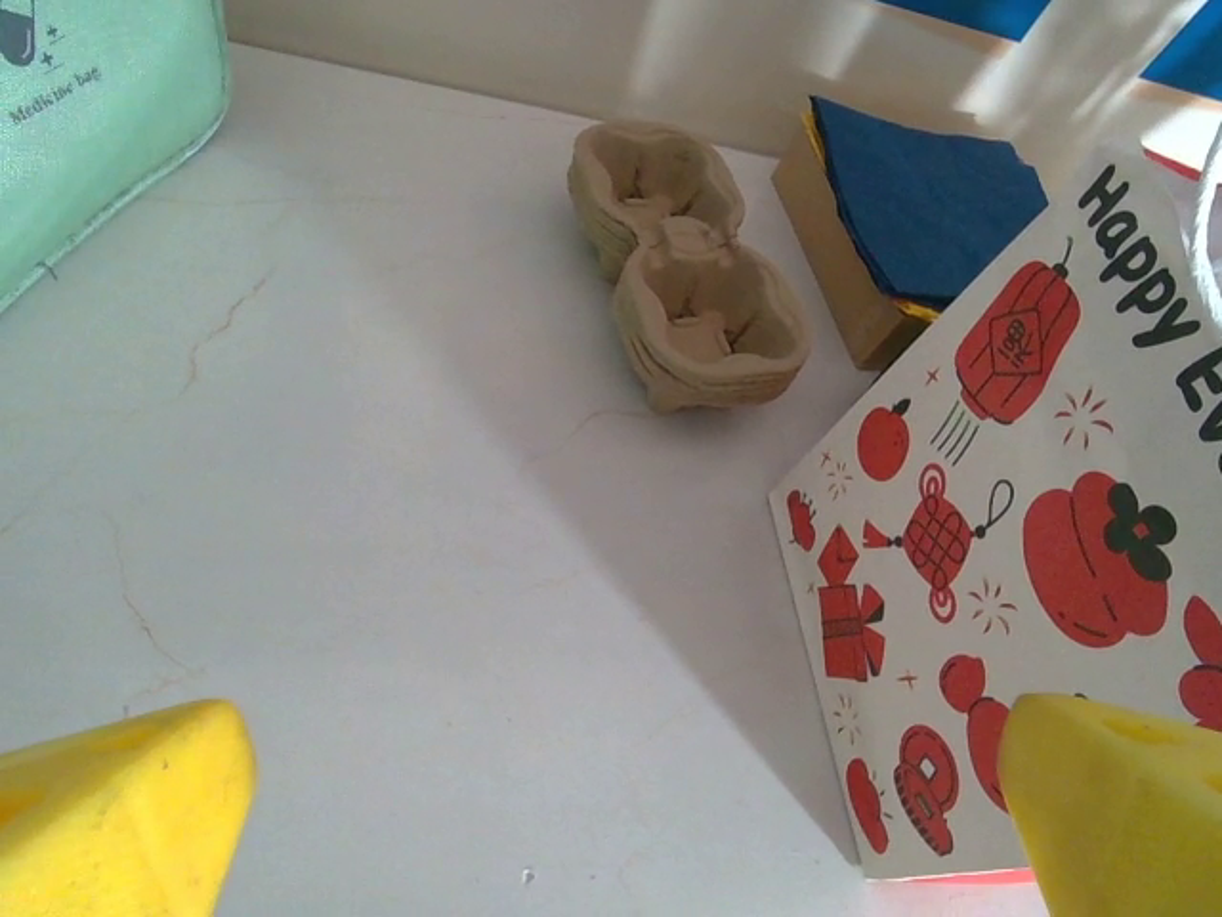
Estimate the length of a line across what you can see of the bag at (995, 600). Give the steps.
Actual size: about 23.2 cm
Endpoints: (995, 260), (995, 870)
Size in pixels = 870 - 260 = 610 px
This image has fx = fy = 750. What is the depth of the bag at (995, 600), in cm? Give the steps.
Distance = focal length * actual size / size in pixels = 750 * 23.2 / 610 = 28.5 cm
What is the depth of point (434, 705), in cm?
34.3
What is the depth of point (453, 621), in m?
0.365
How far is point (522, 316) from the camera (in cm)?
47.8
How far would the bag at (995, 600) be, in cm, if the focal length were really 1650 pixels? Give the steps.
Distance = focal length * actual size / size in pixels = 1650 * 23.2 / 610 = 62.8 cm
